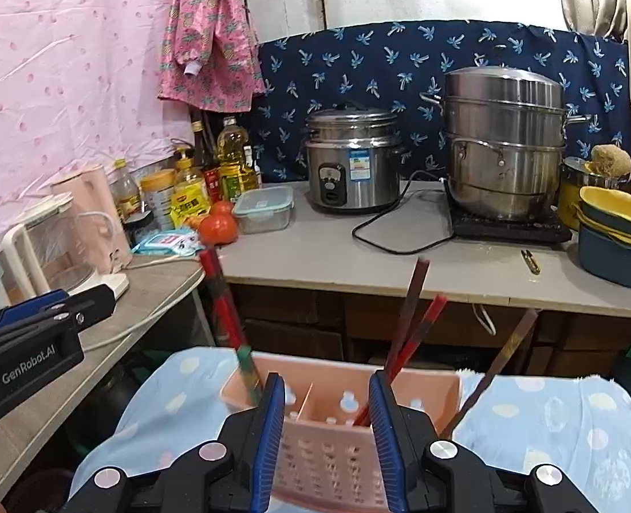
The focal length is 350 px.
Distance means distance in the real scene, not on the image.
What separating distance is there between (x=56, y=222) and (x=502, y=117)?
0.84 metres

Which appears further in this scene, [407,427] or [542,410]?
[542,410]

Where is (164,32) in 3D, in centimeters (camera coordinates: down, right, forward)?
(-71.6, -47.2, 88.3)

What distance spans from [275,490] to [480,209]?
66.4 centimetres

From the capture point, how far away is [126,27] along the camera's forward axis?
79.8 centimetres

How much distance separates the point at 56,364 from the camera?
3.75 inches

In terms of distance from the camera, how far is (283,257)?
0.73m

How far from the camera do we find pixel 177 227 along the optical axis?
876 mm

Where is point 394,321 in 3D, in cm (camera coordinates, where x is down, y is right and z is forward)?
(13.2, 16.2, 70.6)

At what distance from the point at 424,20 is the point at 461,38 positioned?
119 millimetres

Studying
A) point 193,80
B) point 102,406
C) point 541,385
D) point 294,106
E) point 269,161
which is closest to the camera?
point 541,385

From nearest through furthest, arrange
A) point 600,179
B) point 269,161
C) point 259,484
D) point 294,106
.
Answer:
point 259,484 < point 600,179 < point 294,106 < point 269,161

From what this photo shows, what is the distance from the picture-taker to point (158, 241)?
0.80m

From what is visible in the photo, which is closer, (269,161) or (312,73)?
(312,73)

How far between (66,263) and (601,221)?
100.3 cm

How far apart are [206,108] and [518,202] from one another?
946 millimetres

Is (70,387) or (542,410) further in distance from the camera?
(70,387)

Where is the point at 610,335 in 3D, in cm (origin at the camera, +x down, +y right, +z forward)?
(15.6, 66.5, 58.2)

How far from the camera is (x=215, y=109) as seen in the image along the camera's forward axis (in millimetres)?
1072

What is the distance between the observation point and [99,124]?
79.2cm

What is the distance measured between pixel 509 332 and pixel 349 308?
0.34 meters

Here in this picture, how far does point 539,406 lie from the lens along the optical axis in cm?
33.8

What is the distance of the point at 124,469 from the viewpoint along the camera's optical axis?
0.33 m
